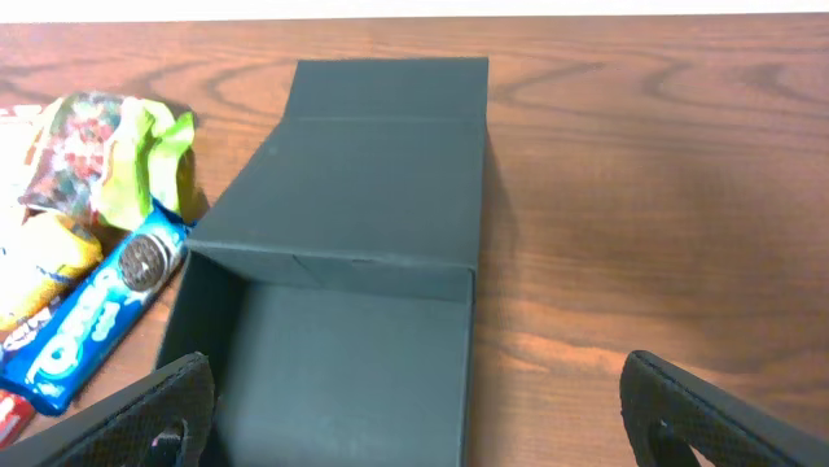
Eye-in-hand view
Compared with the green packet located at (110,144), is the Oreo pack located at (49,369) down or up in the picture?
Down.
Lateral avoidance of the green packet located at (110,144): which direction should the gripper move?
Right.
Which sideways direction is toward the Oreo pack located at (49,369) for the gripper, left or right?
Left.
